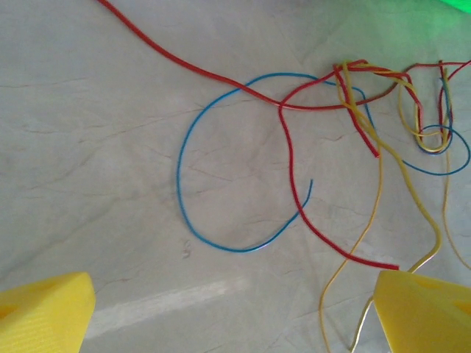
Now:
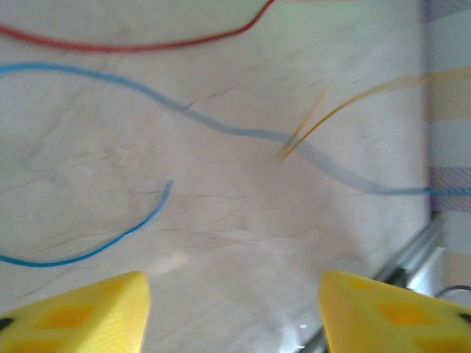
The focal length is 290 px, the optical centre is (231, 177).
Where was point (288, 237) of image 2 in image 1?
[398, 258]
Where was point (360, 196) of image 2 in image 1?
[463, 237]
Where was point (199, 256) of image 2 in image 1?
[334, 255]
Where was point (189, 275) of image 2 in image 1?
[325, 269]
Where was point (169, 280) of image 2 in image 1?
[312, 269]
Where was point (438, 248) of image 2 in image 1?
out of view
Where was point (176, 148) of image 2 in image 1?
[329, 168]
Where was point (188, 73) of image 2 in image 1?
[343, 113]
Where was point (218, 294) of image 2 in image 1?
[342, 292]
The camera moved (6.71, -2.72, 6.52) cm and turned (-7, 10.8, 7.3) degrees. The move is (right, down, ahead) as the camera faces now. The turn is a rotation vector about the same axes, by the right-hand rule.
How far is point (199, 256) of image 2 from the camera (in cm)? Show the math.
Same point in image 1: (334, 255)
Lens distortion: small
Corrected for the turn = (334, 255) rotated by (7, -10.8, -7.3) degrees = (280, 206)
Parallax in x = 280 - 199 = 81 px
Pixels from centre = 280 - 231 = 49 px
Depth = (focal length * move right - pixels from centre * move ahead) / parallax = (290 * 6.71 - 49 * 6.52) / 81 = (1945.9 - 319.48) / 81 = 1626.42 / 81 = 20.1 cm
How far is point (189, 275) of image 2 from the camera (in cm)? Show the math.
Same point in image 1: (325, 269)
Lens distortion: small
Corrected for the turn = (325, 269) rotated by (7, -10.8, -7.3) degrees = (274, 220)
Parallax in x = 274 - 189 = 85 px
Pixels from centre = 274 - 231 = 43 px
Depth = (focal length * move right - pixels from centre * move ahead) / parallax = (290 * 6.71 - 43 * 6.52) / 85 = (1945.9 - 280.36) / 85 = 1665.54 / 85 = 19.6 cm
